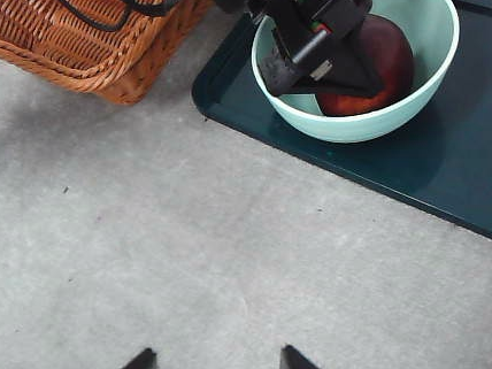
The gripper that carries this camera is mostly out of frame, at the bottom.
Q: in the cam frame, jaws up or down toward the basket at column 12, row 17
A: Should be up.
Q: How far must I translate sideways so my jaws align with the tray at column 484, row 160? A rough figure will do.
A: My estimate is 162 mm right.
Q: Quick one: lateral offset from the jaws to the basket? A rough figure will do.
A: That's 181 mm left.
